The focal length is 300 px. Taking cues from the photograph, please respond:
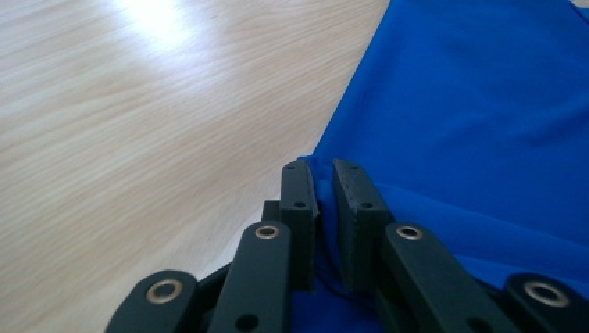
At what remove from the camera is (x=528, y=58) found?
0.16m

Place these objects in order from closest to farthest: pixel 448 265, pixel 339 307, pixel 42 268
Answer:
pixel 448 265
pixel 339 307
pixel 42 268

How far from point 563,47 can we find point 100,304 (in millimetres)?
249

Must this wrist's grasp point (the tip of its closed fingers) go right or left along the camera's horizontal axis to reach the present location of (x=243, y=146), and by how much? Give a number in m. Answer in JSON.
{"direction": "left", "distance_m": 0.032}

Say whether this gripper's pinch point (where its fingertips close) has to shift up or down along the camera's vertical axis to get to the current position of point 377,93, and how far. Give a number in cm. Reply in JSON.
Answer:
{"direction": "up", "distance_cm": 4.3}

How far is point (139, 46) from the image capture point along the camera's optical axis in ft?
0.58

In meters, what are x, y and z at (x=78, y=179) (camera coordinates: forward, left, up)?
(0.130, 0.094, -0.006)

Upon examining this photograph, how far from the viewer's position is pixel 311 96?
150mm

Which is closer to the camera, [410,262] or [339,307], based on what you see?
[410,262]

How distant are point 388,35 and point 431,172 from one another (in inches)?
3.84

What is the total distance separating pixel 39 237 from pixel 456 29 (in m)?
0.23

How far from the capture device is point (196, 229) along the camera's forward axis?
0.382 feet

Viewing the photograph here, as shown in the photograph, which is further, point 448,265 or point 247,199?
point 247,199

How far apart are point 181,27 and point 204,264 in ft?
0.48

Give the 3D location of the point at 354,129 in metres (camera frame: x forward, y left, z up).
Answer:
(0.128, -0.026, 0.016)

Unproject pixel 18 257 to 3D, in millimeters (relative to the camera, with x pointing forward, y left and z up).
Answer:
(113, 104, -34)

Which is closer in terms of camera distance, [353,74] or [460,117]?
[460,117]

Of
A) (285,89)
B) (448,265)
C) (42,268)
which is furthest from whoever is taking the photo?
(285,89)

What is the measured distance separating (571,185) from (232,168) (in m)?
0.12

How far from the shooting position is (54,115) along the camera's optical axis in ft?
0.49

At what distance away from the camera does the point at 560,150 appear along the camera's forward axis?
0.11 metres

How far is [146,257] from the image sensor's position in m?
0.11

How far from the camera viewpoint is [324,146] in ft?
0.39

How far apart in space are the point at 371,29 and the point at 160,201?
0.15 m

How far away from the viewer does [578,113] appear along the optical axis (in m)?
0.13

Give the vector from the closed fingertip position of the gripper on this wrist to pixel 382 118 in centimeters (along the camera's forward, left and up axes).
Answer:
(2.2, -3.0, 2.9)

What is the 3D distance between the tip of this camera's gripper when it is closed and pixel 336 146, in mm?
18
